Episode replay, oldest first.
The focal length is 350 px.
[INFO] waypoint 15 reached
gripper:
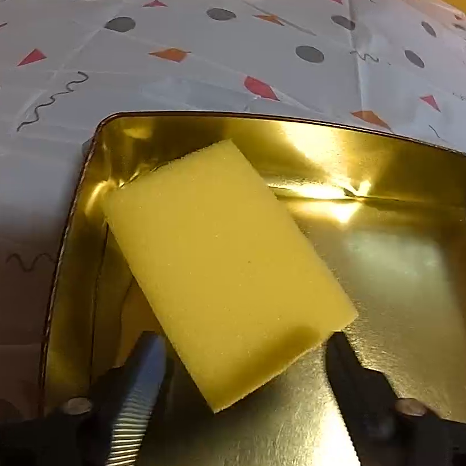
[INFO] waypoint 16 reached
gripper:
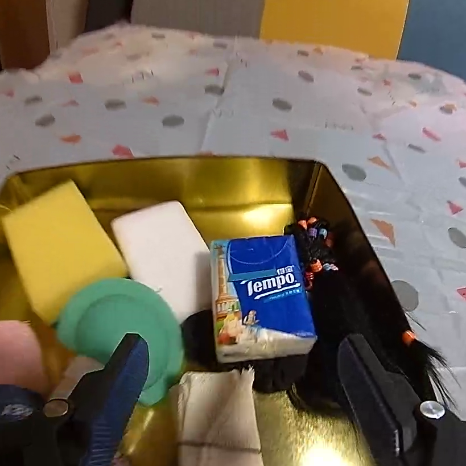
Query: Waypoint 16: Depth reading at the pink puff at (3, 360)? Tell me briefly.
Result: Somewhere near 15.9 cm.
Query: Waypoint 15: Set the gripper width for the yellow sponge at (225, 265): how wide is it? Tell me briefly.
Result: Around 7.0 cm across.
